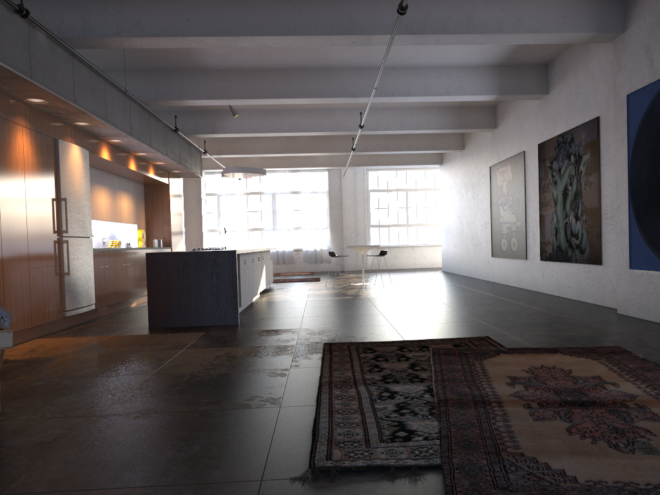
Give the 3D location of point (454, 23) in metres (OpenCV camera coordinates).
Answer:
(1.20, -2.83, 6.84)

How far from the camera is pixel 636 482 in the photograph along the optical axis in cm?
223

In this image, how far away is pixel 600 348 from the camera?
496cm

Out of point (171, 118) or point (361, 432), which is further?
point (171, 118)

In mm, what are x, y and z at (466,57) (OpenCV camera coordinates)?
(1822, -3295, 9297)

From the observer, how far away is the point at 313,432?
9.71 feet

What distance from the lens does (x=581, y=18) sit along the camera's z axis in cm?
693

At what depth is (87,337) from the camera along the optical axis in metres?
6.65

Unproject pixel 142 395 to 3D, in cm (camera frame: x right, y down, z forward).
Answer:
(-146, 93, 392)

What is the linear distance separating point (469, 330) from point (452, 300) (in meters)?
3.34

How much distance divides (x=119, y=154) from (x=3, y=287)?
416cm

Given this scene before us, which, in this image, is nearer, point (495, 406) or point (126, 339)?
point (495, 406)

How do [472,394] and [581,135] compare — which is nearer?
[472,394]

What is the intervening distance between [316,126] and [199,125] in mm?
2541

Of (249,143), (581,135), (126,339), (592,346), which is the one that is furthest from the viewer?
(249,143)

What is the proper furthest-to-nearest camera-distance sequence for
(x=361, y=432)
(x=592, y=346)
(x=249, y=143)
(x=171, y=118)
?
(x=249, y=143) → (x=171, y=118) → (x=592, y=346) → (x=361, y=432)

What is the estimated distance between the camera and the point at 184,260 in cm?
728

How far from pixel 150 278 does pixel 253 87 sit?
13.0 feet

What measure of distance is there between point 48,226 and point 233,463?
553 cm

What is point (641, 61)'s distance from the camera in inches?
260

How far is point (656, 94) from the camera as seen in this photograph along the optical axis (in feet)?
20.8

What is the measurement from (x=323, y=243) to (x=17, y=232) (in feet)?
49.0

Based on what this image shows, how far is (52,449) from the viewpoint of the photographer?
9.49 ft
